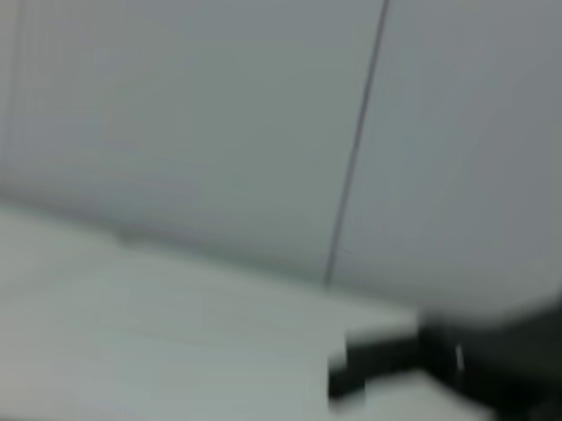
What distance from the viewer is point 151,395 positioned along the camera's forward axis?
545mm

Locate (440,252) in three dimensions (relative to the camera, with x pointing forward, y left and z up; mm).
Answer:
(837, -136, -37)

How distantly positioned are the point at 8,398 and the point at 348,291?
391mm

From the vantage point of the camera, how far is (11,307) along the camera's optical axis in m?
0.634

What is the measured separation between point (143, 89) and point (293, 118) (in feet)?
0.472

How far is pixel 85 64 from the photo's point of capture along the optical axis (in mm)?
884

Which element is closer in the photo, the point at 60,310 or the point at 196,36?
the point at 60,310

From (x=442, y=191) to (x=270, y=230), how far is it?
0.511 ft

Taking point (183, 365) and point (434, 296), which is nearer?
point (183, 365)

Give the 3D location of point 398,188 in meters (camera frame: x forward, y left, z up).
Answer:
(0.835, -0.100, 0.019)

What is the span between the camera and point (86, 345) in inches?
23.55

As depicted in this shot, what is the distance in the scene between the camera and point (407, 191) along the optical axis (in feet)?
2.735

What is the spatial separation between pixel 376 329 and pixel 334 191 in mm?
160

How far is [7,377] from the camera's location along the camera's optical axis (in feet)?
1.745

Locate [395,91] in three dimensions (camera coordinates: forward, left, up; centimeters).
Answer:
(82.0, -9.5, 10.0)

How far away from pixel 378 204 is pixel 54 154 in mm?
315

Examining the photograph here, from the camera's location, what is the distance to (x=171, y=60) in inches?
33.97

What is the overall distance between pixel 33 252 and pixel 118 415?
274mm

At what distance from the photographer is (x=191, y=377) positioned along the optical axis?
22.85 inches

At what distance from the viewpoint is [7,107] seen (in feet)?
2.993
